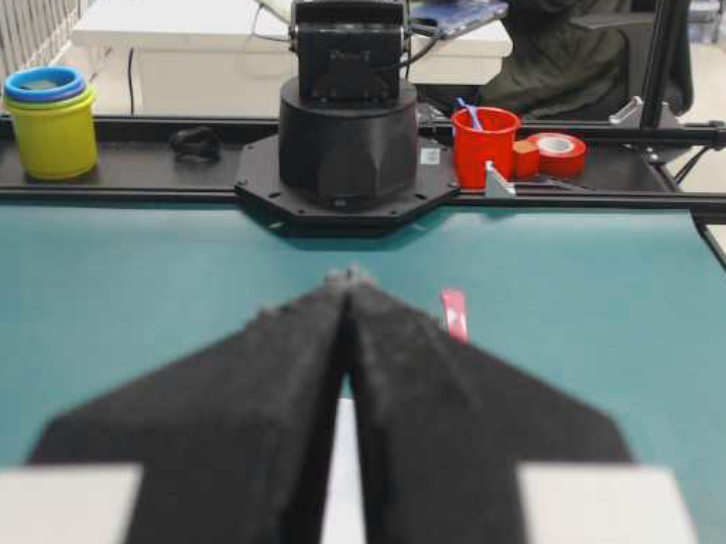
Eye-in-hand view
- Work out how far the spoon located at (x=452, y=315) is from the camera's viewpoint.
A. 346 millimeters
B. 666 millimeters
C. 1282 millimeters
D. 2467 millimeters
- B
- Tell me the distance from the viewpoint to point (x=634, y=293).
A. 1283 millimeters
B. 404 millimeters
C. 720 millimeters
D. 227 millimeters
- C
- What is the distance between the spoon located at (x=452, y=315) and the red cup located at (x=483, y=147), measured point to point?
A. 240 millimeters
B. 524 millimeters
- A
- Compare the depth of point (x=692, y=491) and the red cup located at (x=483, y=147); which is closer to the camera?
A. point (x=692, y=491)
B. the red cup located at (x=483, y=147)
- A
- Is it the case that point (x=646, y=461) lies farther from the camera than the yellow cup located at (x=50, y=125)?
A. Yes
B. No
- B
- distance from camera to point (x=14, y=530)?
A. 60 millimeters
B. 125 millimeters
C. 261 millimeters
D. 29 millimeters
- A
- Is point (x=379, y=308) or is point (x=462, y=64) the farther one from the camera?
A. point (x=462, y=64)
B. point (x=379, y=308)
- A
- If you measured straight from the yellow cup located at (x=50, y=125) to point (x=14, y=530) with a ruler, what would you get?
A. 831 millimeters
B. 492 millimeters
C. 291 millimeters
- A
